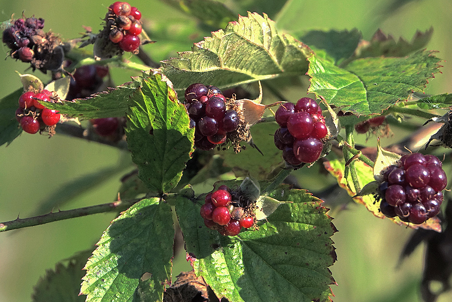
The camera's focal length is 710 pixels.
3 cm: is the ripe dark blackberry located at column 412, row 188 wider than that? no
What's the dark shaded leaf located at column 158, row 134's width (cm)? approx. 1.7 cm
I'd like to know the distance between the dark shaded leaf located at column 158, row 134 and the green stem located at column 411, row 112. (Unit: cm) approx. 6.4 cm
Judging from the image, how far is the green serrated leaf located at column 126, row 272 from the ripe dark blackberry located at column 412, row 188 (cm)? approx. 7.2 cm
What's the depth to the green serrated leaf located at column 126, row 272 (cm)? approx. 17.5 cm
